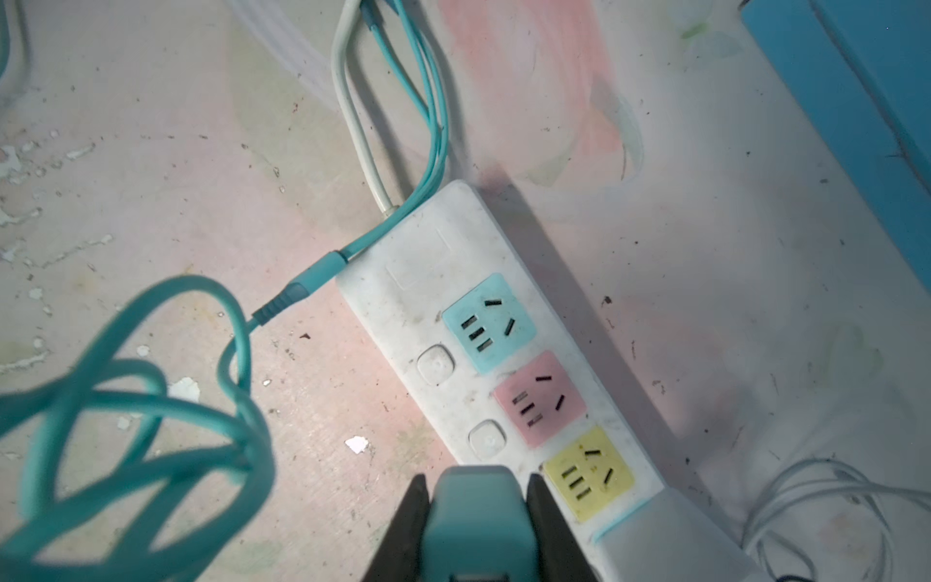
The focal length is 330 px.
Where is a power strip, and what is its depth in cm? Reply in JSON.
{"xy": [447, 301], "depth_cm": 15.3}
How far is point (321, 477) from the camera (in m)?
0.187
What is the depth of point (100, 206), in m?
0.179
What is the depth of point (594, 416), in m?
0.155
